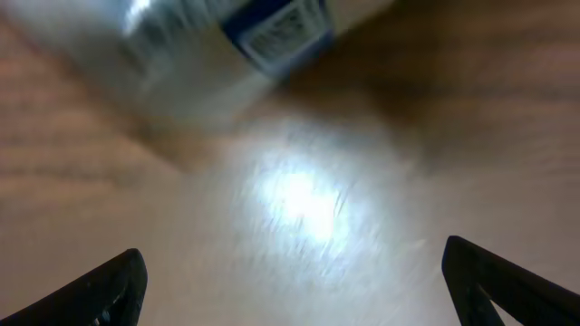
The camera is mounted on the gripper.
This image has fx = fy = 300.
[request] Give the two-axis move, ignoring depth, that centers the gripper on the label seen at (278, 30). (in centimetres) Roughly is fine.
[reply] 0 cm to the left / 7 cm up
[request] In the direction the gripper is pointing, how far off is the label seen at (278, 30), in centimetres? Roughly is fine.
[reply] about 4 cm
